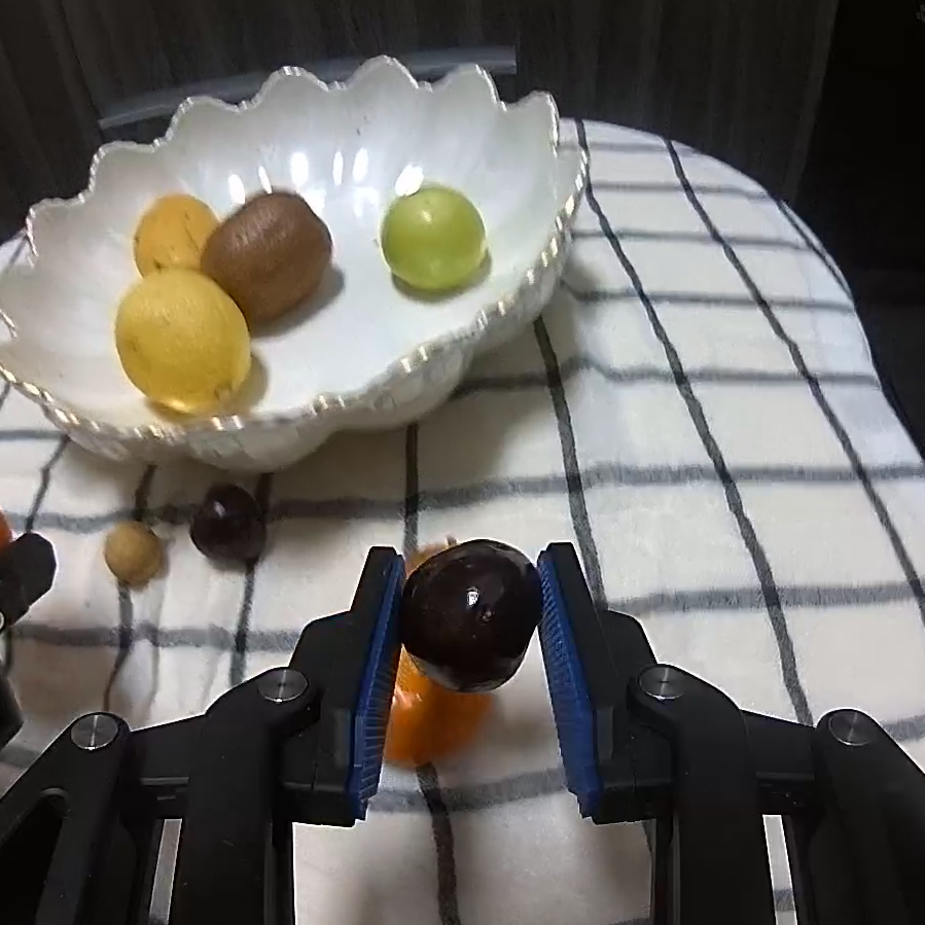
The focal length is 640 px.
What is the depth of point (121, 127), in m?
0.75
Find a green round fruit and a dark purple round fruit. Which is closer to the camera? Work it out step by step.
Green round fruit: at (433, 239), depth ≈ 27.2 cm
Dark purple round fruit: at (472, 597), depth ≈ 10.3 cm
Comparison: 10.3 < 27.2
Answer: dark purple round fruit
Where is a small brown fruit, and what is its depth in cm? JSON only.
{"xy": [136, 555], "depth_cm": 20.3}
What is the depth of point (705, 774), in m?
0.06
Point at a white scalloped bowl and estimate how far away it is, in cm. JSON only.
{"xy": [318, 137], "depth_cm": 36.6}
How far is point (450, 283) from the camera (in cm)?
28.5
